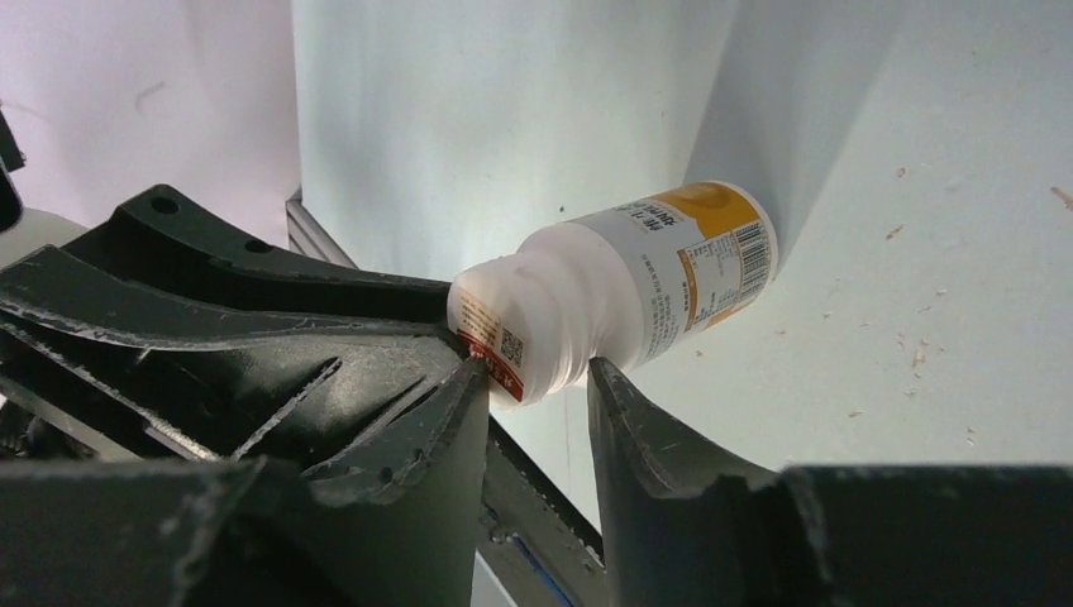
- The white bottle width?
- 4.6 cm
- distance the white bottle at (628,277) and the red label at (504,373)
- 4.2 cm
